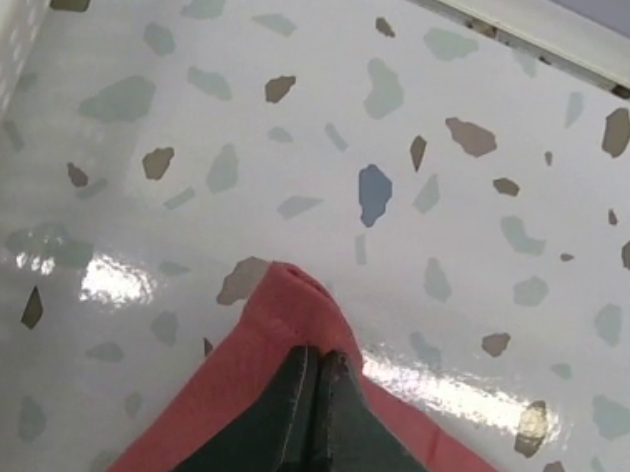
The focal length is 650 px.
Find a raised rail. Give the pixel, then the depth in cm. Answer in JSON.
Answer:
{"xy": [512, 2], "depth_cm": 24.8}

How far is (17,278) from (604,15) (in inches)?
9.14

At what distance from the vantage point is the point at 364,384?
21.9 centimetres

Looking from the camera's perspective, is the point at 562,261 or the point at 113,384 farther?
the point at 562,261

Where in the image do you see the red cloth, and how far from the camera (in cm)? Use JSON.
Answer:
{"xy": [221, 393], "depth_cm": 20.1}

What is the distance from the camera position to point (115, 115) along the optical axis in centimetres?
21.8

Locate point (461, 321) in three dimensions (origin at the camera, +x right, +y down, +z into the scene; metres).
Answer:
(0.052, 0.031, 0.228)

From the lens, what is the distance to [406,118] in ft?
0.766

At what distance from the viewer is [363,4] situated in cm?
23.6

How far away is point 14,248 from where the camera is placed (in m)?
0.209

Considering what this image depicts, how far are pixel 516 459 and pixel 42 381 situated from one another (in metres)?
0.162

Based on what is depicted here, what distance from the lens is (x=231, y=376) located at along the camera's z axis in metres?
0.201

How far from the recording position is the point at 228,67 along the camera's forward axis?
0.226m

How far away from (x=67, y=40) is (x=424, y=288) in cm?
14.6

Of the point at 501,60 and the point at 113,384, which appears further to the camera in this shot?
the point at 501,60

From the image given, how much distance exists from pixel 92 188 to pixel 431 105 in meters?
0.121

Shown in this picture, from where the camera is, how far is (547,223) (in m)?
0.237

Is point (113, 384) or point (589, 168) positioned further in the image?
point (589, 168)

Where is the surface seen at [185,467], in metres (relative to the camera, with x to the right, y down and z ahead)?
(-0.016, 0.029, 0.082)
